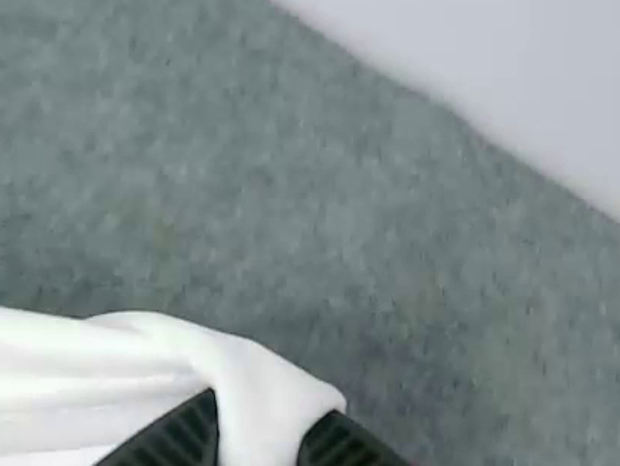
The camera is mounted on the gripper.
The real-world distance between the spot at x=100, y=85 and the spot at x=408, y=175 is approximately 0.16 m.
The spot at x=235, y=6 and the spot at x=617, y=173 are 0.23 m apart.
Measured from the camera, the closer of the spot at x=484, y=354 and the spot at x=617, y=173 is the spot at x=484, y=354.
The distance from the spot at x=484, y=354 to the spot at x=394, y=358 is 0.05 m.
